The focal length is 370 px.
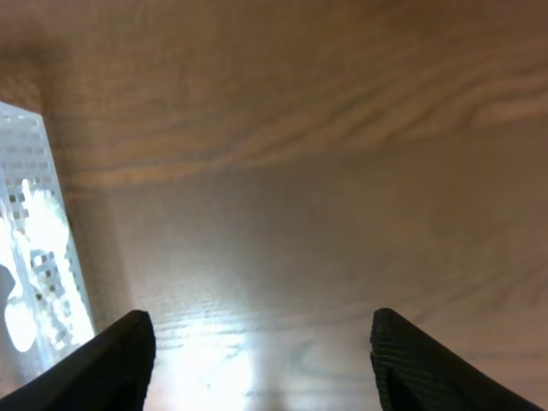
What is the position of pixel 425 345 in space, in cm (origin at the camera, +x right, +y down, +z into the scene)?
(3.0, 2.8, 7.4)

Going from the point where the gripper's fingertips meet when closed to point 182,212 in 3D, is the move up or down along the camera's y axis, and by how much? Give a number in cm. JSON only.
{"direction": "up", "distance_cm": 2.7}

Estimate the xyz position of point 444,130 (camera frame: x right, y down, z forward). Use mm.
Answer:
(157, -69, 349)

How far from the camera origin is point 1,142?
0.29 metres

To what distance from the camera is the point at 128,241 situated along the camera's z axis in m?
0.36

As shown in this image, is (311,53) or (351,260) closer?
(311,53)

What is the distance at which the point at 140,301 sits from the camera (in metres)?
0.37

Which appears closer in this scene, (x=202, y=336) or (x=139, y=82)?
(x=139, y=82)

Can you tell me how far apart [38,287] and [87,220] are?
8.1 cm

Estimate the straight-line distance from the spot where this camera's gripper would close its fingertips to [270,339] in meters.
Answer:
0.30

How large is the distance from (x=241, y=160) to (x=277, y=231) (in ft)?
0.25

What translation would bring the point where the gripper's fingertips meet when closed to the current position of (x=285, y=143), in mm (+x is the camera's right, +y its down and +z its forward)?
(16, -93, 256)

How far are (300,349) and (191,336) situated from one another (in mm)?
112

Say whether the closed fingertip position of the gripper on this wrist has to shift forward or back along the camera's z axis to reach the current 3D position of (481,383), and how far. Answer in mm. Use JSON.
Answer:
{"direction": "back", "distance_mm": 33}

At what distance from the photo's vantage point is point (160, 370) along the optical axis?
0.38 metres

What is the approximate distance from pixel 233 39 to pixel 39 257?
26.2 cm

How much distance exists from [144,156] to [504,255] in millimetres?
358

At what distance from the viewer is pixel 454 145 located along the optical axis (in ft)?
1.15

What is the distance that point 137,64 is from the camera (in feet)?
1.12

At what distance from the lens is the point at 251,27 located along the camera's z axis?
33.9 centimetres

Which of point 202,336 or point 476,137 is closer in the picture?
point 476,137

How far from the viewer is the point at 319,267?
0.36 m

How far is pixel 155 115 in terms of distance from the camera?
0.35 meters

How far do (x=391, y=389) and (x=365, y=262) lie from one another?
282 mm

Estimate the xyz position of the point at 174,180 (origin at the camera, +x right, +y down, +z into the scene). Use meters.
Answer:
(-0.097, -0.024, 0.356)
